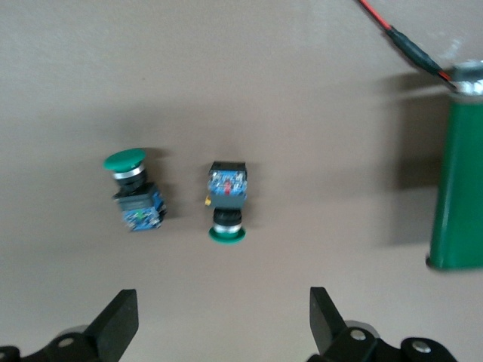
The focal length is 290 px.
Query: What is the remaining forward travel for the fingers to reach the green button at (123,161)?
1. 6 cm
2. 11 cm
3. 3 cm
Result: 2
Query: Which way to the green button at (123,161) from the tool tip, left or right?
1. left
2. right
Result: 1
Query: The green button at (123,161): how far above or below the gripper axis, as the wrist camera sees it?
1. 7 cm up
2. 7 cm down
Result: 1
